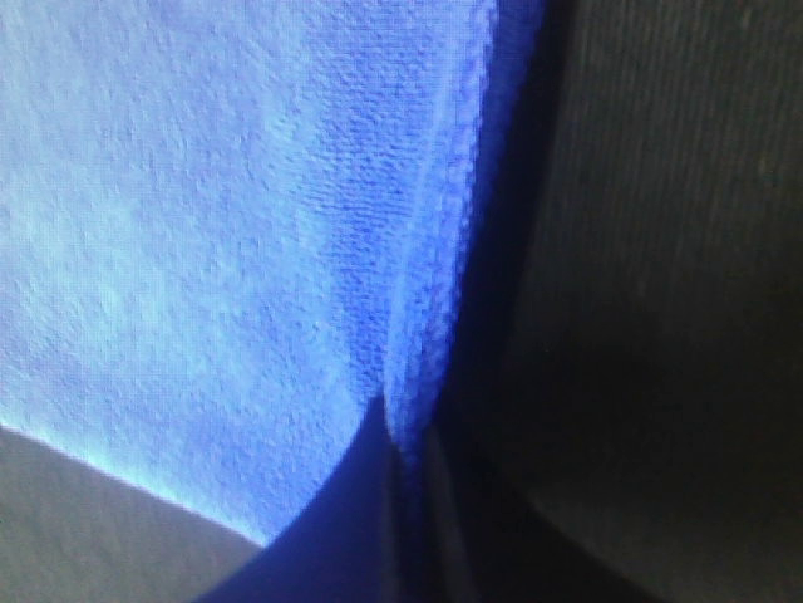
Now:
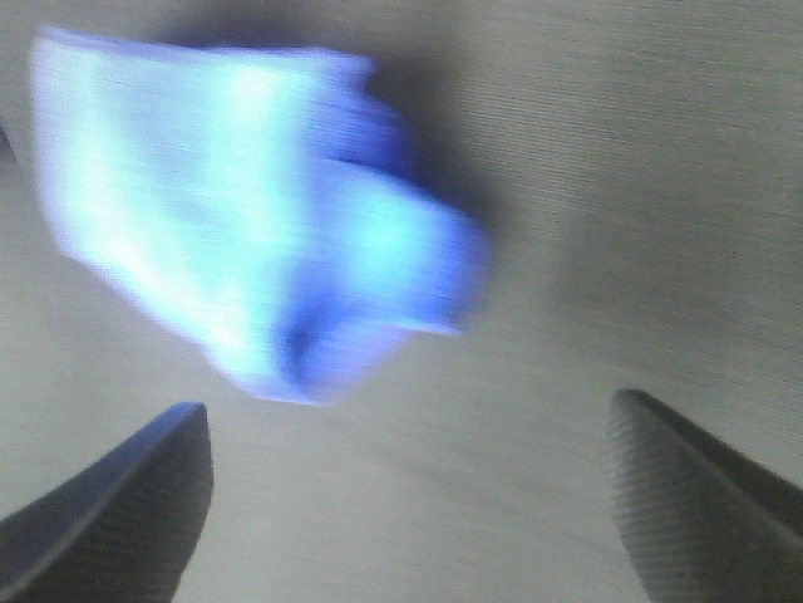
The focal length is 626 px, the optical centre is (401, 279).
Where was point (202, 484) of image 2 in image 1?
on the gripper
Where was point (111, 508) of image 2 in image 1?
on the gripper
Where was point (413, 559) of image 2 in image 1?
out of view
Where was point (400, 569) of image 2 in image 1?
out of view
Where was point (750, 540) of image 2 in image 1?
on the gripper
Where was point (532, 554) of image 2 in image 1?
out of view
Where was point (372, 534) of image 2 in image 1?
out of view
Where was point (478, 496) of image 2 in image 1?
out of view
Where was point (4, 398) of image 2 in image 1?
out of view
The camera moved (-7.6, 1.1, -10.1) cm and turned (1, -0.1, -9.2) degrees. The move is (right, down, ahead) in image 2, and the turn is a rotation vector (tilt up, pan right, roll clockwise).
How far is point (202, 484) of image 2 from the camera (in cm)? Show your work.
Same point in image 1: it moves with the camera, so can't triangulate
Estimated depth ≈ 11.4 cm
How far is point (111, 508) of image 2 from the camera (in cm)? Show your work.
Same point in image 1: it moves with the camera, so can't triangulate
Estimated depth ≈ 8.3 cm
